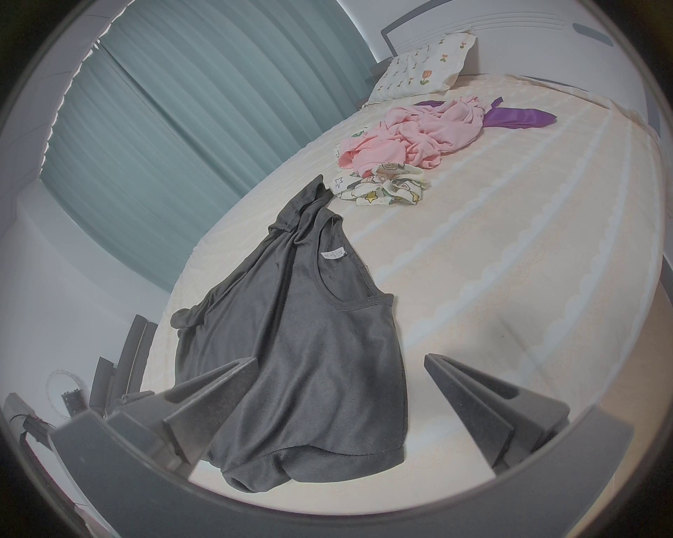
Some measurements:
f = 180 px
distance from camera to point x=336, y=370	15.8 cm.
distance from camera to point x=318, y=331	19.6 cm.
distance from camera to point x=477, y=210	17.4 cm.
distance from camera to point x=402, y=245	20.8 cm.
distance from camera to point x=257, y=204	72.2 cm.
distance from camera to point x=230, y=172	128.0 cm.
lens-to-point x=214, y=158 distance	116.2 cm.
estimated 3D distance, point x=230, y=172 to point x=336, y=370	169.4 cm.
